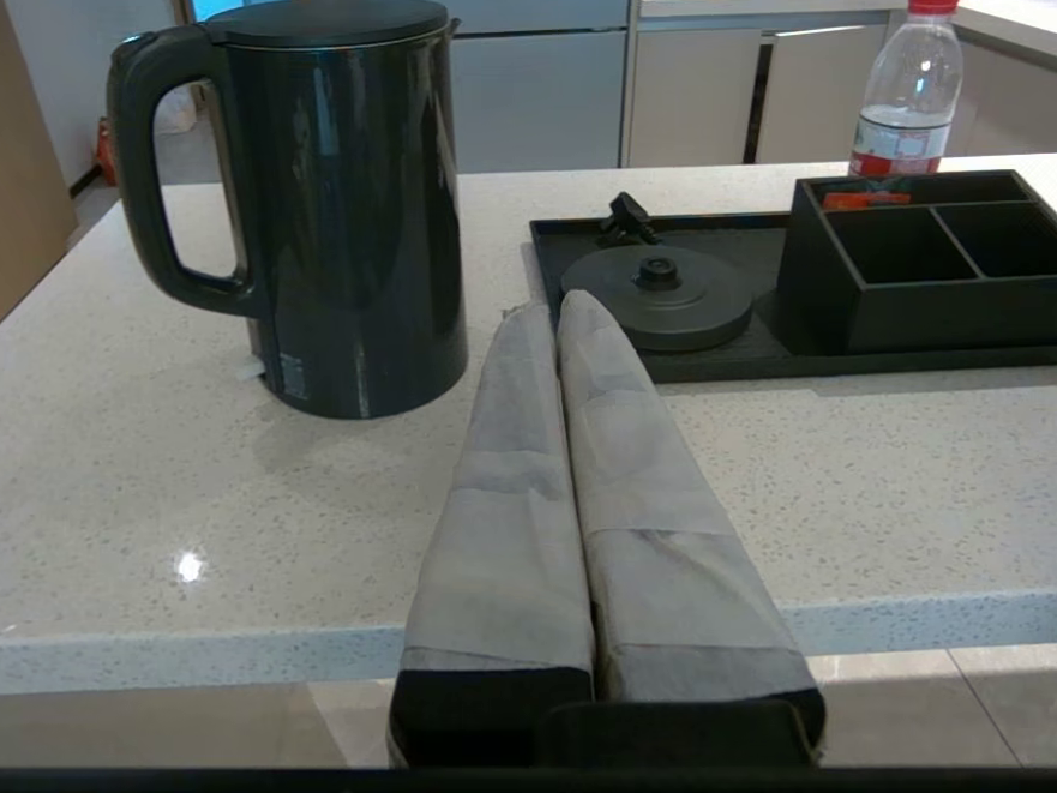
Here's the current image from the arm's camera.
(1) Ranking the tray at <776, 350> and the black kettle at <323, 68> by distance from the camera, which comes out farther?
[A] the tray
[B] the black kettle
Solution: A
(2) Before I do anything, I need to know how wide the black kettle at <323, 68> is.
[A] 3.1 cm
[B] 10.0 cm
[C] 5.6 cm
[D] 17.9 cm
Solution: D
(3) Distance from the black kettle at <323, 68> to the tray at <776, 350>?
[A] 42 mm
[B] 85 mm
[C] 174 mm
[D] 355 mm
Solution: D
